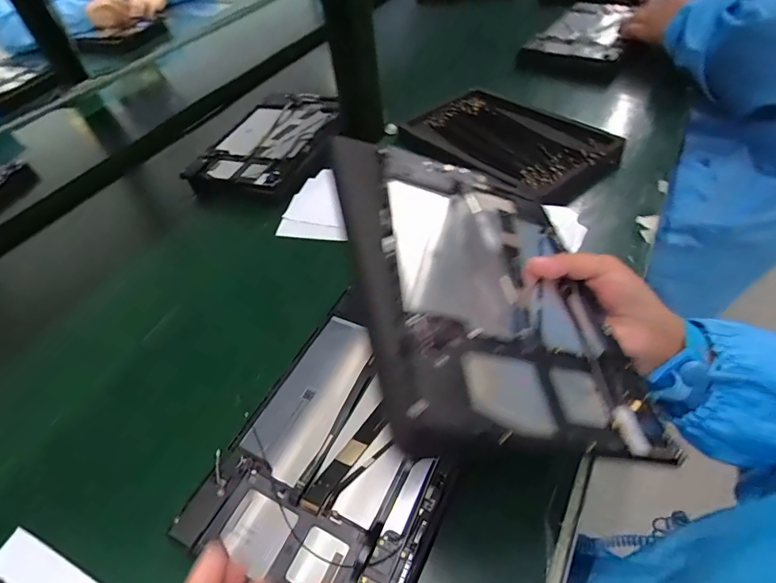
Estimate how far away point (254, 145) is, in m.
0.601
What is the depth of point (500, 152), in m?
0.547
